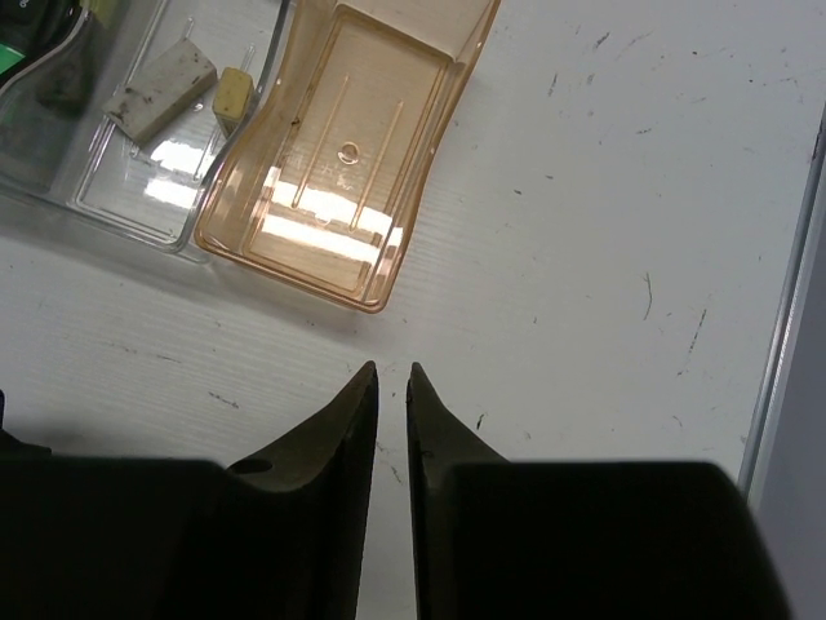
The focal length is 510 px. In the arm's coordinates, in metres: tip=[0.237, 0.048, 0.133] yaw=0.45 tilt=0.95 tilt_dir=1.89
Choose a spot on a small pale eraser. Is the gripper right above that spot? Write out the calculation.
Small pale eraser: pixel (182, 74)
Where the gripper would land: (358, 359)
Error right in the image ≈ -0.090 m
Error up in the image ≈ 0.140 m
Image right, in the arm's axes = (cos(yaw), sin(yaw)) = (cos(0.45), sin(0.45)) = (0.900, 0.435)
Image up, in the arm's axes = (-sin(yaw), cos(yaw)) = (-0.435, 0.900)
Move = error right · image right + error up · image up = -0.090 · (0.900, 0.435) + 0.140 · (-0.435, 0.900) = (-0.142, 0.087) m
Target = tip + move = (0.237, 0.048) + (-0.142, 0.087) = (0.095, 0.135) m
Distance to move = √((-0.142)² + 0.087²) = 0.167 m
Lined up (within 0.02 m)? 0.167 ≥ 0.02, so no
